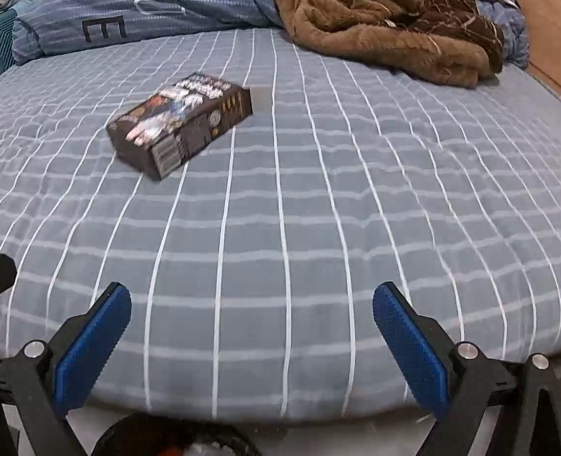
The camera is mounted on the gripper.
viewer distance to point (340, 287) (centimetres) = 22.2
point (189, 391) camera depth (centimetres) = 18.3
far object point (243, 26) vs point (299, 441) = point (243, 26)
point (505, 252) camera depth (centimetres) = 24.3
